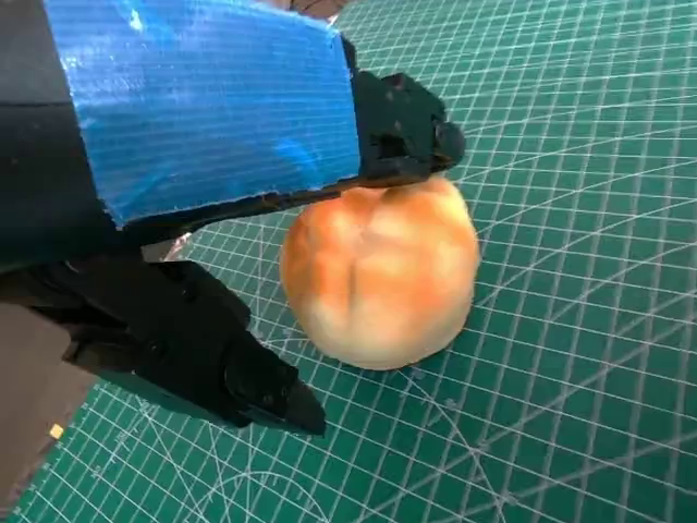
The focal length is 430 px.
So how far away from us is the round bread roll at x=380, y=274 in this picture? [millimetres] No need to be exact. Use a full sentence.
The range from the camera to the round bread roll at x=380, y=274 is 127 millimetres.
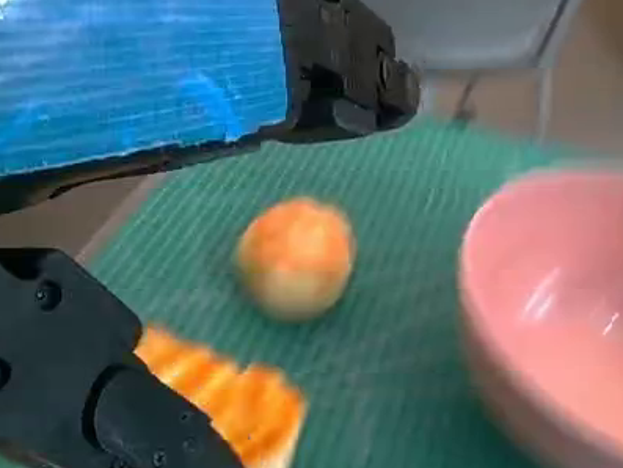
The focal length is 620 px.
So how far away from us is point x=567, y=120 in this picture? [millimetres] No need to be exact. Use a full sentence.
The range from the camera to point x=567, y=120 is 1913 millimetres.
